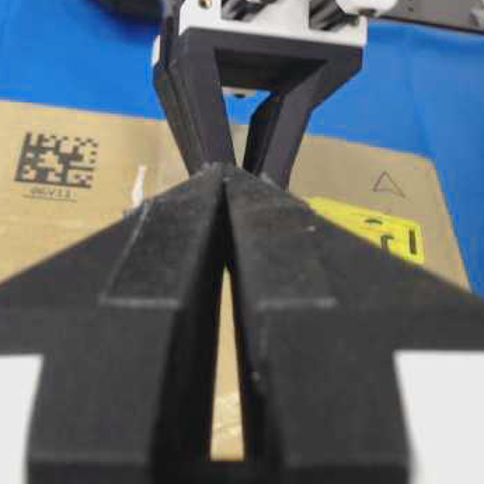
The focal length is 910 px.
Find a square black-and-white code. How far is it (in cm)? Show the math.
Position in the image: (52, 160)
Opposite edges: (20, 156), (96, 163)
Span in the image = √((96 - 20)² + (163 - 156)²) = 76 px
Real span ≈ 3.0 cm
Depth = focal length · real span / span in the image = 910 · 3.0 / 76 = 35.9 cm
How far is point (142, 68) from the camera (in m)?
0.62
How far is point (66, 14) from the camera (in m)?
0.66
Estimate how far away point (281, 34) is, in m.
0.28
